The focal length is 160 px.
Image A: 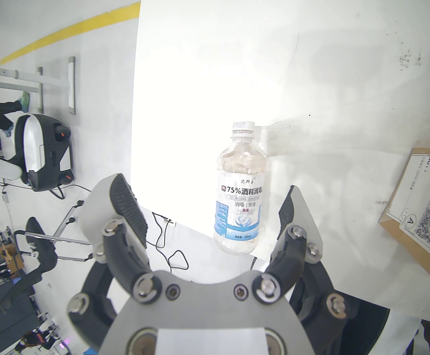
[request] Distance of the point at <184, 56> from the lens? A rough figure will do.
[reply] 10 inches
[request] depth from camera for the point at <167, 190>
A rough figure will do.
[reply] 13 inches
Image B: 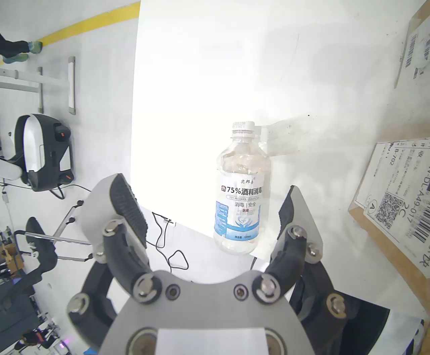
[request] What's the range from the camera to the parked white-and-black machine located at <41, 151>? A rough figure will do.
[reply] 49 inches
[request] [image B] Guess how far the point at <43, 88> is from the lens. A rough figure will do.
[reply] 61 inches
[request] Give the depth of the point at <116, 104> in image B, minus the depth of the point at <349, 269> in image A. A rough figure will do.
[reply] 37 inches
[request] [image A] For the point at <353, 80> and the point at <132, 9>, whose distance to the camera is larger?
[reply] The point at <132, 9>
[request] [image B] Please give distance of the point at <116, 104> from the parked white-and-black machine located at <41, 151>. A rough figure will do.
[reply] 31 inches
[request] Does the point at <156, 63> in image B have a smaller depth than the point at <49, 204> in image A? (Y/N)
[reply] Y
